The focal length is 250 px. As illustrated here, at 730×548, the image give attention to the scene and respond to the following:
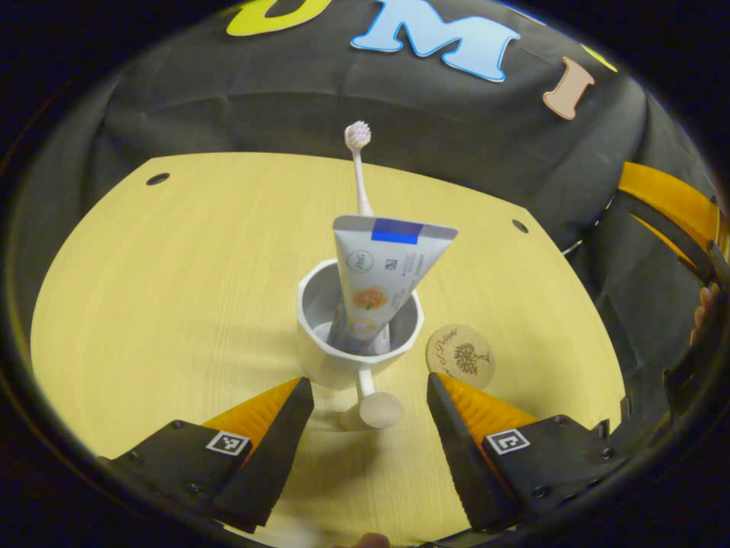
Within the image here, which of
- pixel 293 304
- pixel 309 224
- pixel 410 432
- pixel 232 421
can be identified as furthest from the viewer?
pixel 309 224

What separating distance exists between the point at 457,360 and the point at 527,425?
0.205 metres

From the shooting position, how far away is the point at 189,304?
220 mm

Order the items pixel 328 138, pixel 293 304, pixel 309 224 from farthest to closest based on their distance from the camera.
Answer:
pixel 328 138 > pixel 309 224 > pixel 293 304

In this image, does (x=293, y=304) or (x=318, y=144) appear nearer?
(x=293, y=304)

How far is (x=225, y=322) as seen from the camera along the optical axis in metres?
0.218

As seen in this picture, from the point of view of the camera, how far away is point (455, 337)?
275 millimetres

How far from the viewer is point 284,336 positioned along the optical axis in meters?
0.227

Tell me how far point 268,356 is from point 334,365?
4.05 inches

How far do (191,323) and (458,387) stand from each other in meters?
0.254

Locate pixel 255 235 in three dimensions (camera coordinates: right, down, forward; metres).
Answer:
(-0.153, -0.062, 0.315)

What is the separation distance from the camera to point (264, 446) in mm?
64

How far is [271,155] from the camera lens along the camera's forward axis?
49.9 cm

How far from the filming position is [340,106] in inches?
16.20

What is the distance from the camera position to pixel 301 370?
8.16 inches

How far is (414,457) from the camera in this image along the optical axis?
166 millimetres

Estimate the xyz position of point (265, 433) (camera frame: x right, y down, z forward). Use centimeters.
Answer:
(-4.1, 7.3, 7.2)

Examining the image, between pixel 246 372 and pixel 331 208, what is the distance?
0.311 m

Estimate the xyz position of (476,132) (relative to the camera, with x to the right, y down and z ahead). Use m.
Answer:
(0.272, -0.402, 0.460)

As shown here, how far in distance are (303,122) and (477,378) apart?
2.073 feet

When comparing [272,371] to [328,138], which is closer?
[272,371]

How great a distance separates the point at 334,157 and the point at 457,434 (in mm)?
627
